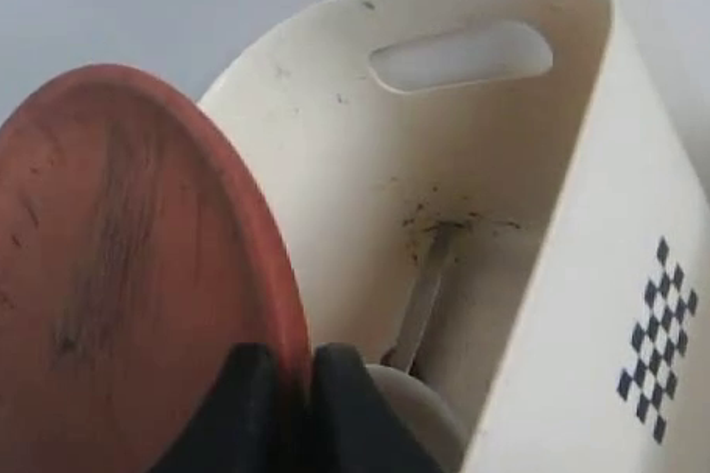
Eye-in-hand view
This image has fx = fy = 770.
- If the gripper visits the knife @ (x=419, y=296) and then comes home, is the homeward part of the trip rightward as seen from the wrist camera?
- No.
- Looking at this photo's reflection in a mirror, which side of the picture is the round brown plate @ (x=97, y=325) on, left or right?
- Right.
